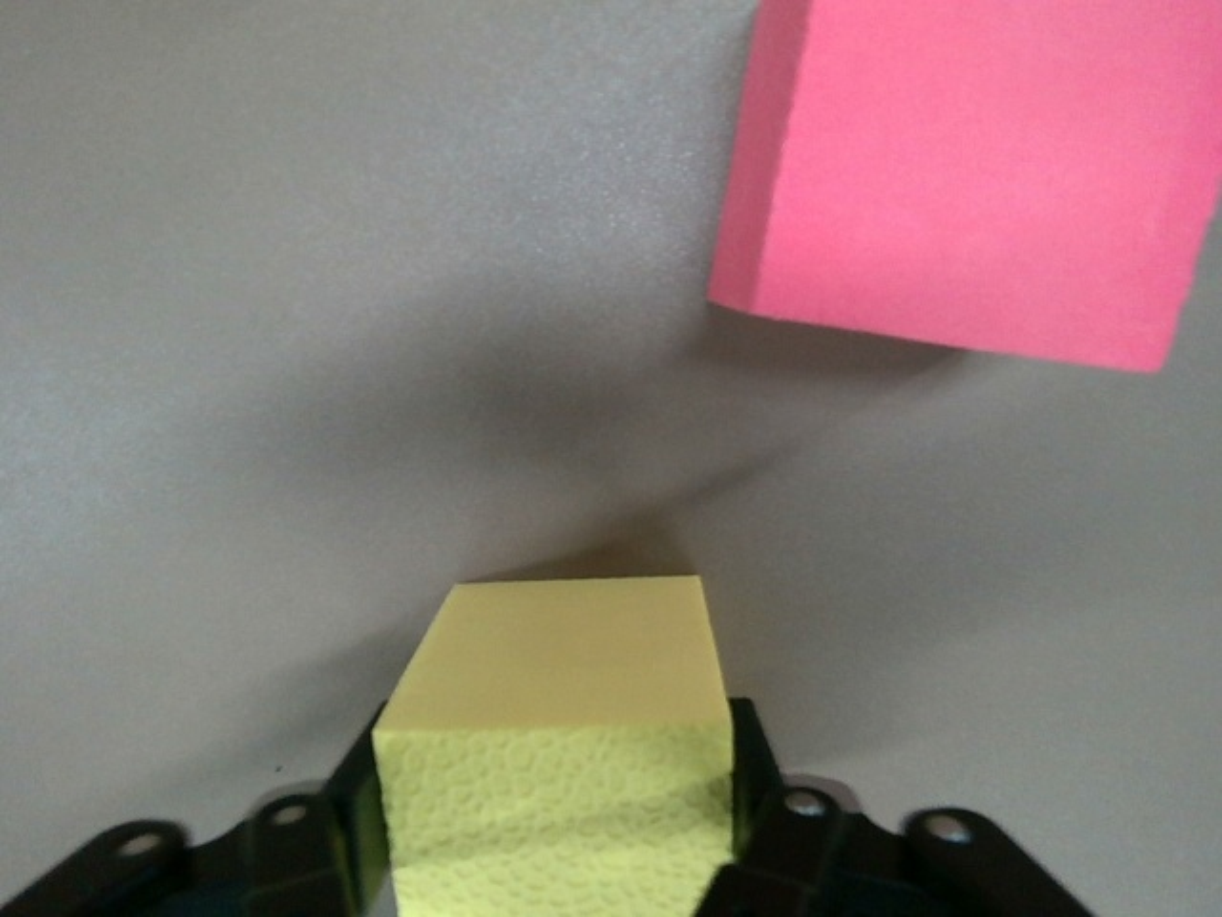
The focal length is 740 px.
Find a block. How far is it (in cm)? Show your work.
Position in the image: (554, 734)
Endpoints: (375, 746), (732, 746)
Apparent size = 732 - 375 = 357 px
Actual size ≈ 6.1 cm
Depth = focal length · actual size / apparent size = 740 · 6.1 / 357 = 12.6 cm
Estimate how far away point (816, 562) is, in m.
0.181
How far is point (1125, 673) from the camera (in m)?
0.187
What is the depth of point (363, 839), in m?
0.122
